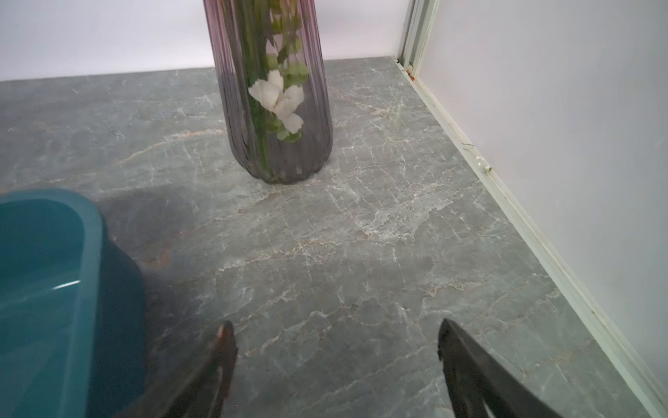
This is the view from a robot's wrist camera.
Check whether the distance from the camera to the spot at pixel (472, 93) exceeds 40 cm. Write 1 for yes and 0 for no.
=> 0
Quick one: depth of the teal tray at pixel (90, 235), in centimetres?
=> I'd say 11.5 cm.
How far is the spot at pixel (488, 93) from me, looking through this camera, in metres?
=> It's about 0.299 m away.
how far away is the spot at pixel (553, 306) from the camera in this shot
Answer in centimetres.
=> The camera is 17.9 cm from the spot at pixel (553, 306).
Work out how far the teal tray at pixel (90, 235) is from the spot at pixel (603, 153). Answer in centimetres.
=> Looks like 36.9 cm.
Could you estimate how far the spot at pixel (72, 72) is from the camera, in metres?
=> That's 0.342 m.
